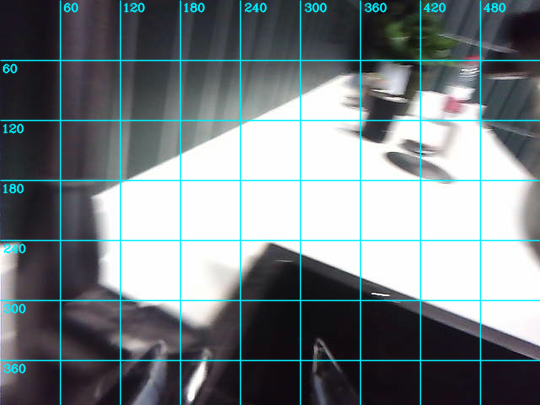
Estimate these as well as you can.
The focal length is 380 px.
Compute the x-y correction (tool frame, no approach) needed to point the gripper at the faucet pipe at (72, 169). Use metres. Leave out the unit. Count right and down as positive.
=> (-0.068, -0.020)
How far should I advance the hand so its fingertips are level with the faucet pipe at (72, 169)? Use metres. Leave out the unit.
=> 0.067
